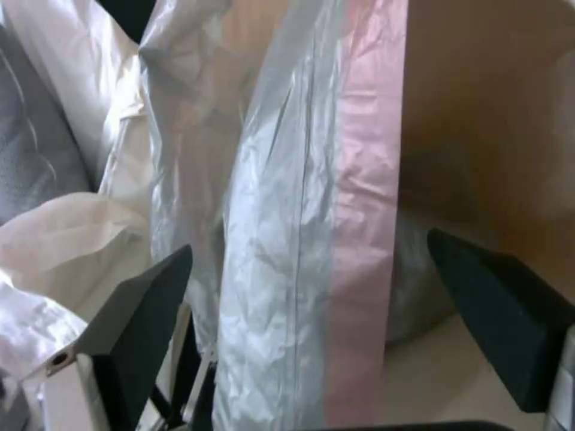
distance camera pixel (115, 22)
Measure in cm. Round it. ~59 cm
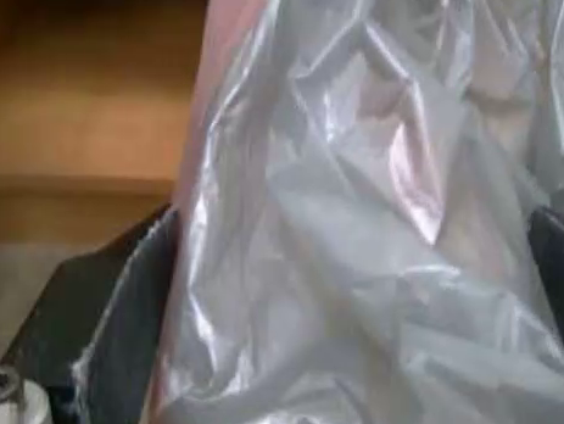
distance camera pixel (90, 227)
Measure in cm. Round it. ~48 cm
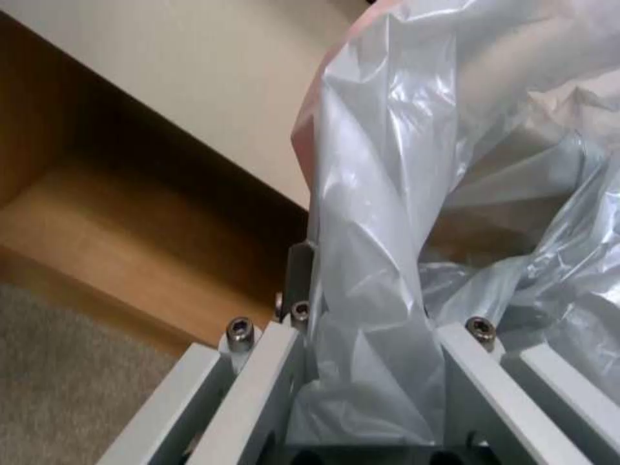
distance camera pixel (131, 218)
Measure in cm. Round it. ~48 cm
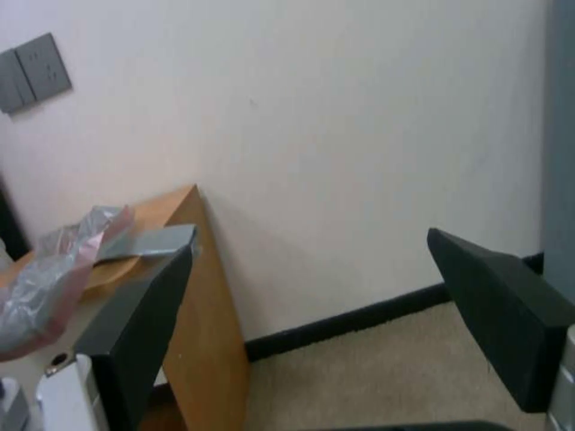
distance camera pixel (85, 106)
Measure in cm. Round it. ~68 cm
